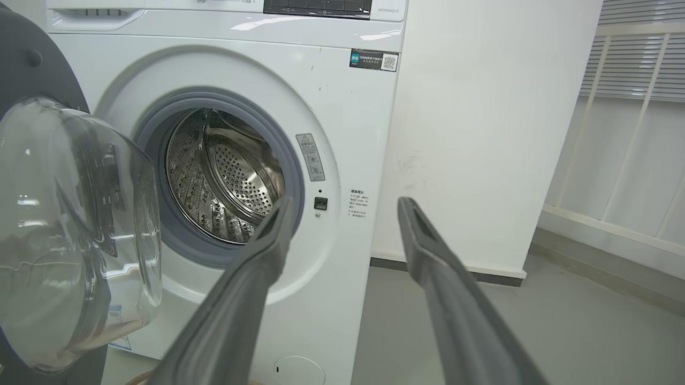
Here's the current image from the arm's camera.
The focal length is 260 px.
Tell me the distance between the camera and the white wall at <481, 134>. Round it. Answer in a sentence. Measured from the camera, the white wall at <481, 134> is 37 inches away.
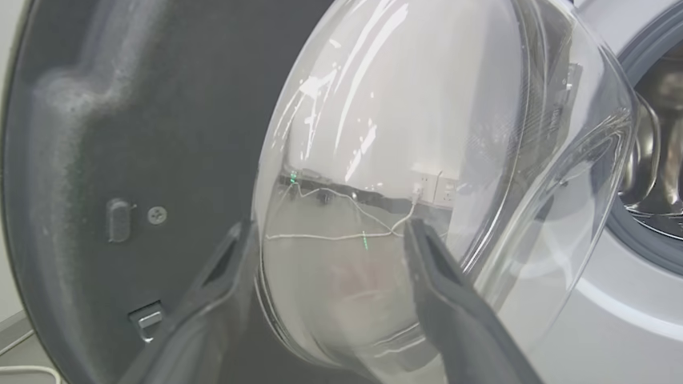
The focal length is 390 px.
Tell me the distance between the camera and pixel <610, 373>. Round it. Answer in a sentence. Measured from the camera, pixel <610, 373> is 21 inches away.
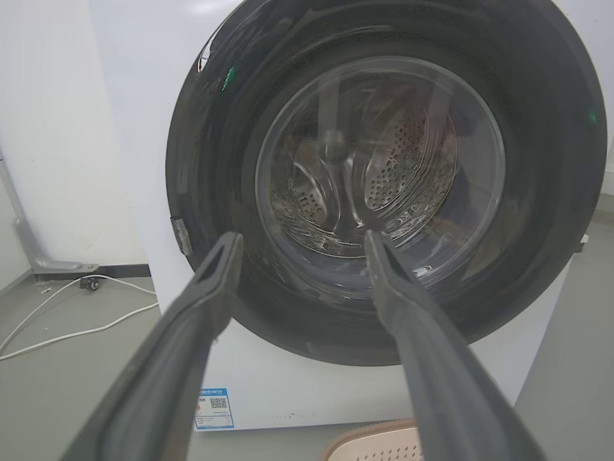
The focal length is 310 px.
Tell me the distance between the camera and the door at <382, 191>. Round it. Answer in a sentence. Measured from the camera, the door at <382, 191> is 18 inches away.
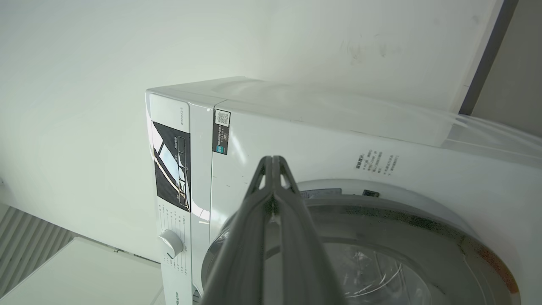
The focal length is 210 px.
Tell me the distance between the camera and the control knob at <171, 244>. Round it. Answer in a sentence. Measured from the camera, the control knob at <171, 244> is 17 inches away.
